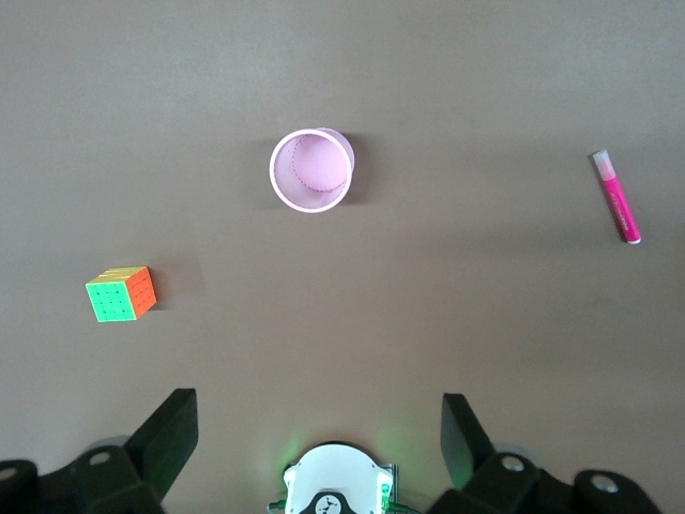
In the wrist view, the vertical jog that puts the tool tip in line with the pink cup located at column 313, row 160 is 15.9cm up.
Along the tool axis, the pink cup located at column 313, row 160 sits beyond the tool tip by 38.3cm.
Lining my fingers up with the pink cup located at column 313, row 160 takes a sideways move of 3.2cm left.
